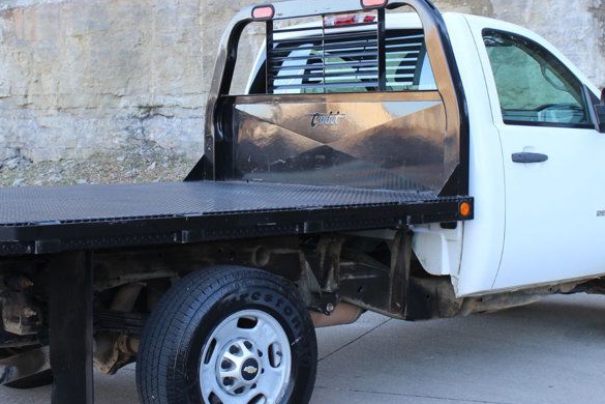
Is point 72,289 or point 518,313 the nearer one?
point 72,289

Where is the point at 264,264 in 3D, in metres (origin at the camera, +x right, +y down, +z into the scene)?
(-0.19, 0.32, 5.13)

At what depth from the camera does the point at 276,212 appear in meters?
4.49

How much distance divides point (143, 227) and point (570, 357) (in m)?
3.51

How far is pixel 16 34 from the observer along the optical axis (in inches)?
680

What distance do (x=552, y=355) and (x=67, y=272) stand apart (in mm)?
3626

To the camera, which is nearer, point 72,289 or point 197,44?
point 72,289

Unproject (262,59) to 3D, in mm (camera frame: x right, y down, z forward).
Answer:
(-267, -942, 6655)

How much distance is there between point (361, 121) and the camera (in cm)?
583

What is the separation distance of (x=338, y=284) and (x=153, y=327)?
1.44m

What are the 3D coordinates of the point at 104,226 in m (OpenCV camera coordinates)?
(-0.78, 0.10, 3.95)

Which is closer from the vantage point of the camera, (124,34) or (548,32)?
(548,32)

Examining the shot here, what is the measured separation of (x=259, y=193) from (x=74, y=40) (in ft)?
39.6

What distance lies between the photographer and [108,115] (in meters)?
16.6

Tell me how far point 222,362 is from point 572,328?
3.79 metres

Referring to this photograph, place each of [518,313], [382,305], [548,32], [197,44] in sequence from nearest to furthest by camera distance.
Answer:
[382,305] → [518,313] → [548,32] → [197,44]

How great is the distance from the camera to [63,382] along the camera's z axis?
13.7 ft

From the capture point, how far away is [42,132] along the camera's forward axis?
1709cm

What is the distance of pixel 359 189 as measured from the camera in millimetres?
5755

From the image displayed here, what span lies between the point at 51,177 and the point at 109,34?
2590mm

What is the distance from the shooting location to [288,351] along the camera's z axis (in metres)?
4.64

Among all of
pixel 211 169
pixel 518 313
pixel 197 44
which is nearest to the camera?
pixel 211 169

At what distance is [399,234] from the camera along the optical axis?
550cm
